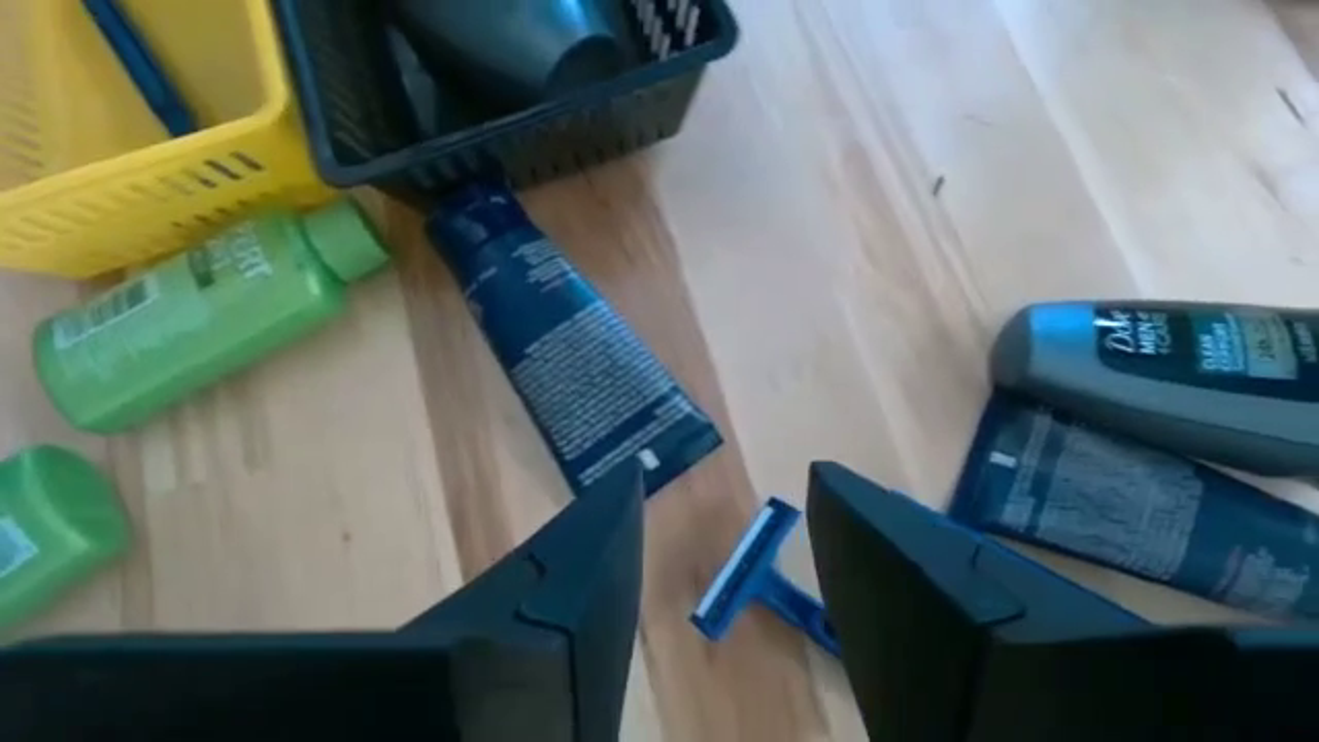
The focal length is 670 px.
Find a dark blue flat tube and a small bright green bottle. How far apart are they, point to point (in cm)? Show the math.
Dark blue flat tube: pixel (567, 341), depth ≈ 18.7 cm
Small bright green bottle: pixel (196, 301), depth ≈ 18.7 cm
Gap across the image ≈ 10.6 cm
Depth gap = 18.7 − 18.7 = 0.0 cm
Distance = √(gap across the image² + depth gap²) = √(10.6² + 0.0²) = 10.6 cm
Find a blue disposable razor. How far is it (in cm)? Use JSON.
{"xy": [747, 574], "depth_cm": 17.8}
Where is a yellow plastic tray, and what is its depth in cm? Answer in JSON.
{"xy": [124, 188], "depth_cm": 17.3}
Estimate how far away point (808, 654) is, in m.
0.183
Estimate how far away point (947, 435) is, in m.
0.197
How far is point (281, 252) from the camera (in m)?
0.191
